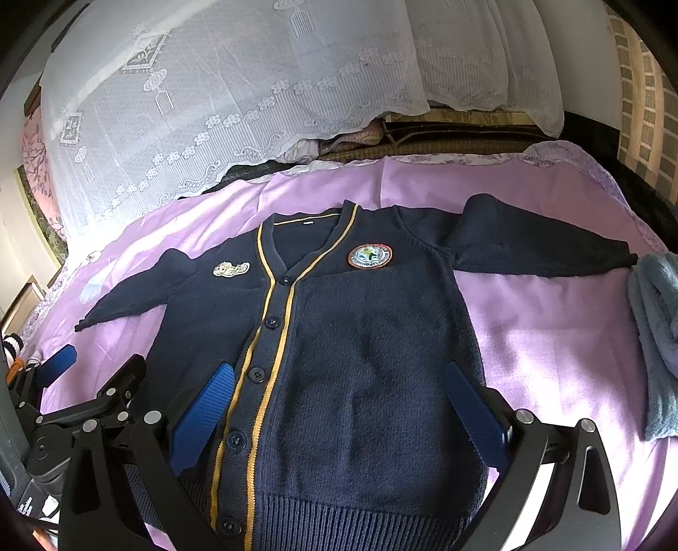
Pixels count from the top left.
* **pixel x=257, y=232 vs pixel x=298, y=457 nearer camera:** pixel x=298, y=457
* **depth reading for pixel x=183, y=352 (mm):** 230
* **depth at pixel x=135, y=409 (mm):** 181
